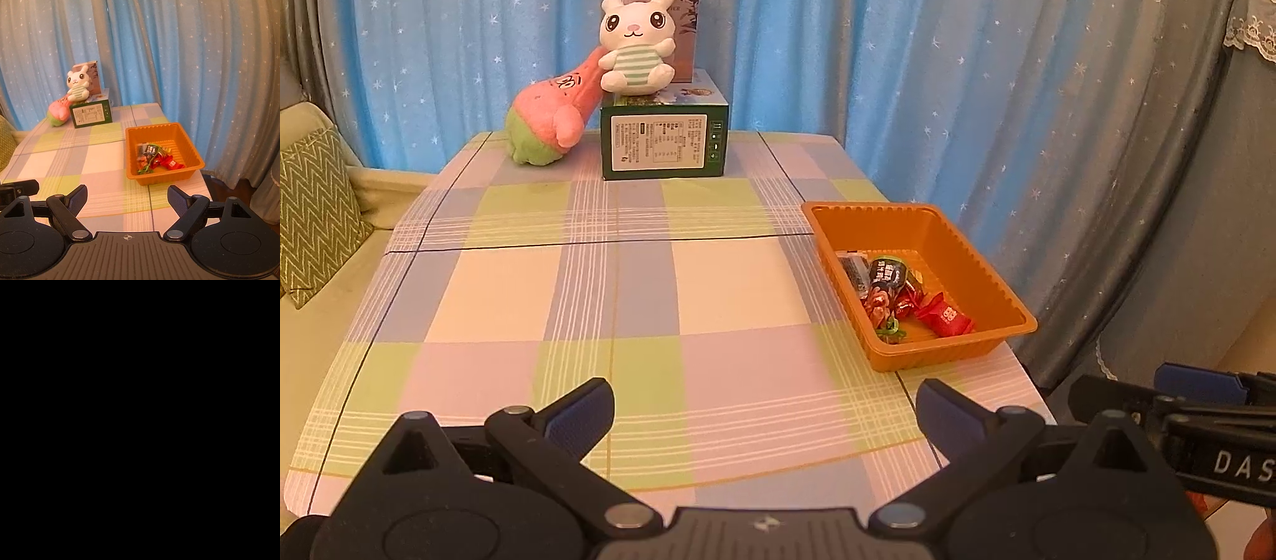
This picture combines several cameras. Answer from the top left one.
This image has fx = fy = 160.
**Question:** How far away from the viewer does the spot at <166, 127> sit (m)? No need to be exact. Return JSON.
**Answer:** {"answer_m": 0.62}

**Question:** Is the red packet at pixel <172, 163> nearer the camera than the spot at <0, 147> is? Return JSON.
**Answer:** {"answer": true}

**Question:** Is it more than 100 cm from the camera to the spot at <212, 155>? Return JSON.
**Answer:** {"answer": true}

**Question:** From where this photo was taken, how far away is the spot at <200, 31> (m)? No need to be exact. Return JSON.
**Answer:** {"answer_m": 0.73}

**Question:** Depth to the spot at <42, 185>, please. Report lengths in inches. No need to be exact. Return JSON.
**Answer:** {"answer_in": 18}

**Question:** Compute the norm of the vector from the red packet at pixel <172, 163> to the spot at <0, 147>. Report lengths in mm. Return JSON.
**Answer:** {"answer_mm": 1434}

